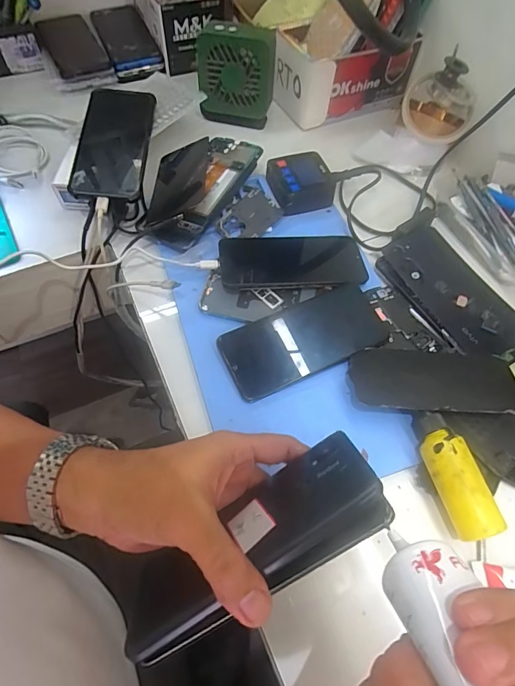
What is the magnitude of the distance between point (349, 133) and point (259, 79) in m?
0.16

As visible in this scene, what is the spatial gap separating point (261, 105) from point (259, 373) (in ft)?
1.31

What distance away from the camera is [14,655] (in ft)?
0.85

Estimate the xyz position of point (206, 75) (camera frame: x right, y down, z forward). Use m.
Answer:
(-0.066, -0.343, 0.531)

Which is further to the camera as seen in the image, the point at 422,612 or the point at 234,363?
the point at 234,363

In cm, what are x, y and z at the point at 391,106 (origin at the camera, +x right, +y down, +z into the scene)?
(20.1, -35.7, 62.4)

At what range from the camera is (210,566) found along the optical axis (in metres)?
0.21

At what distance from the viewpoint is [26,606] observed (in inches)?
11.22

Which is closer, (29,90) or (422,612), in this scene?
(422,612)

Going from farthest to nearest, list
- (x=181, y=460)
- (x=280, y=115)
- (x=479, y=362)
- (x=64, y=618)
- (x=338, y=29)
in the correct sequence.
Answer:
(x=280, y=115)
(x=338, y=29)
(x=479, y=362)
(x=64, y=618)
(x=181, y=460)

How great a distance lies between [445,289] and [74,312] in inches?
17.73

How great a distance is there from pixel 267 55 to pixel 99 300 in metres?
0.37

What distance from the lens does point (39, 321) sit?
52.0 centimetres

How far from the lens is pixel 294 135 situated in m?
0.59

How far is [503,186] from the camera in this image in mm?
515

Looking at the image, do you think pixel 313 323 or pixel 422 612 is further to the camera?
pixel 313 323

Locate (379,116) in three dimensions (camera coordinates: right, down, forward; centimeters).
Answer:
(18.6, -34.6, 63.1)

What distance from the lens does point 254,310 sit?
1.393 ft

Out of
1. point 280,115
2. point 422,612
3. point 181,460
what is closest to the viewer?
point 422,612

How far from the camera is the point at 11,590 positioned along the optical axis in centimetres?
28.0

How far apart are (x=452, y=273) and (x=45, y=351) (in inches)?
45.44

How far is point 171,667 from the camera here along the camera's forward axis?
425 millimetres

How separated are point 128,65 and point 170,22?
82 millimetres
